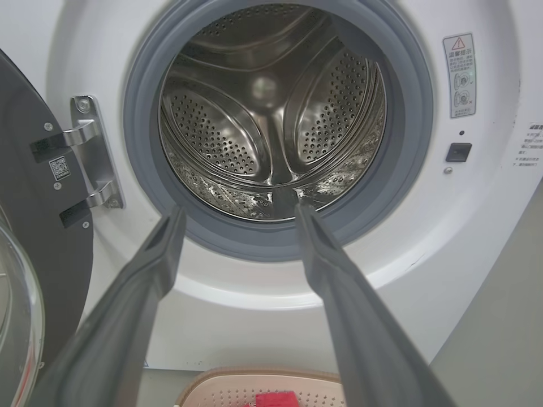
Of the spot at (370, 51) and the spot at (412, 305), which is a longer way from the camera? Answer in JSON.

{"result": "spot at (412, 305)"}

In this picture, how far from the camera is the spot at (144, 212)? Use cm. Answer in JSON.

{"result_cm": 36.4}

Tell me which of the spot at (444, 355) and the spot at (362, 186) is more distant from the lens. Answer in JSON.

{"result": "spot at (444, 355)"}

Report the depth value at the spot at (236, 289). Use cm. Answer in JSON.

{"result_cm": 44.1}

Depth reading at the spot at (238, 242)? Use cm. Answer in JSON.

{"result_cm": 39.7}

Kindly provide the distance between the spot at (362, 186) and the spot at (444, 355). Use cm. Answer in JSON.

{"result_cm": 48.9}

